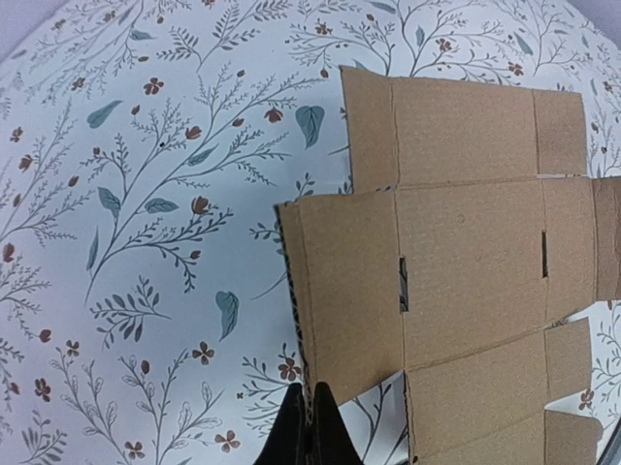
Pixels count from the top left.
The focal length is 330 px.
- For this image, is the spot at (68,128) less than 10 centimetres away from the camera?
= no
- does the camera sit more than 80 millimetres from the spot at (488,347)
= yes
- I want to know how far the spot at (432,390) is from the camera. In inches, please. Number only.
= 6
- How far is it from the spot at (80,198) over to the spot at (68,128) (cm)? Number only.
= 7
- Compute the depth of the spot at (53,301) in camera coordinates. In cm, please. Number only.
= 17
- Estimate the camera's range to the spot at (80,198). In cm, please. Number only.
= 19
